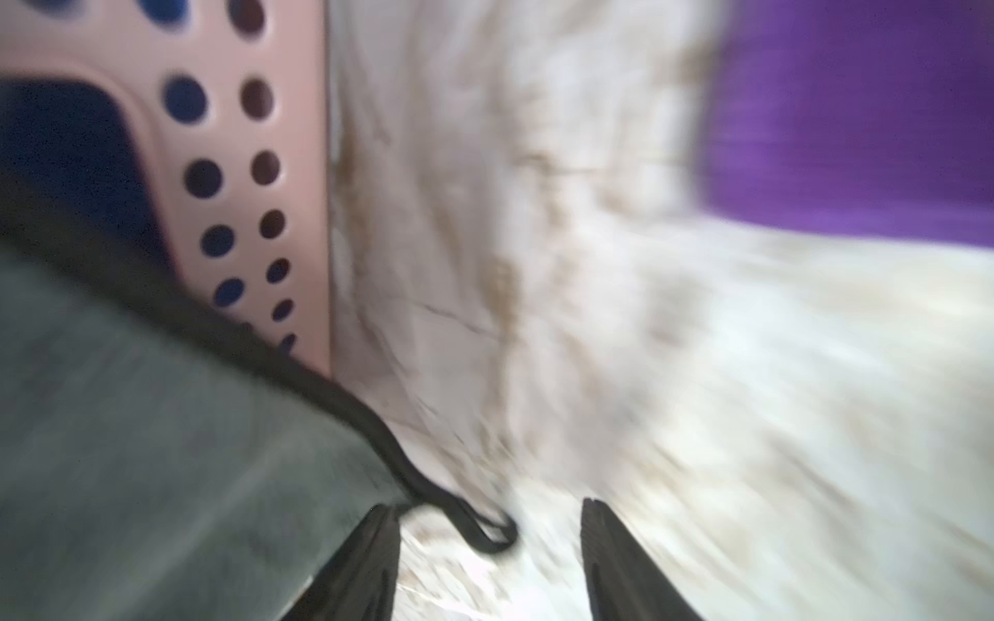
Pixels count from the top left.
In order to align with the pink perforated basket seen at [302, 160], should the arm translate left or right? -> Left
In order to align with the dishcloth seen at [861, 123], should the arm translate left or right? -> Right
What forward distance along the gripper's pointing direction separates the fingertips from the pink perforated basket seen at [302, 160]? [centimetres] -> About 4 centimetres
